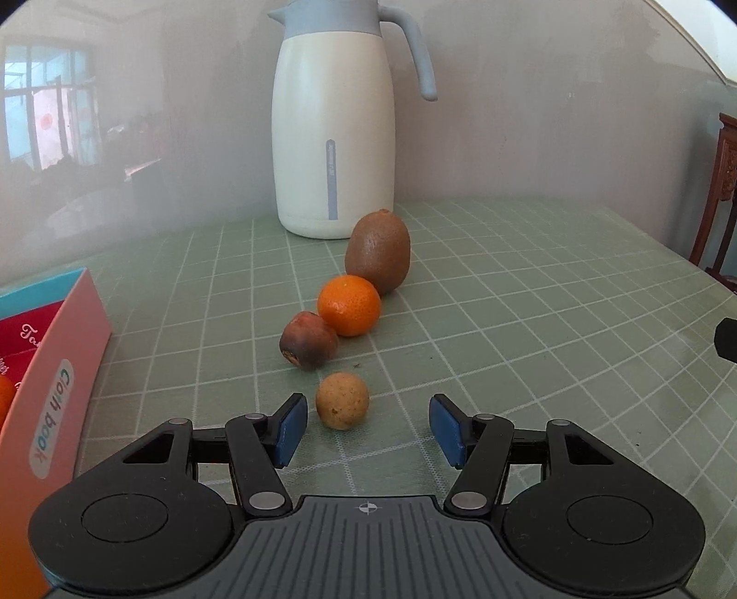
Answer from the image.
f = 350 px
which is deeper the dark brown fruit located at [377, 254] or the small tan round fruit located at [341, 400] The dark brown fruit, I'd say.
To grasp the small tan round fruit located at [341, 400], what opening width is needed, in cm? About 2.5cm.
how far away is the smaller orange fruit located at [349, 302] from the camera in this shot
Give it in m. Somewhere near 0.200m.
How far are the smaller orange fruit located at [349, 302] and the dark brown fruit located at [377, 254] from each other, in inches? About 1.8in, straight-line.
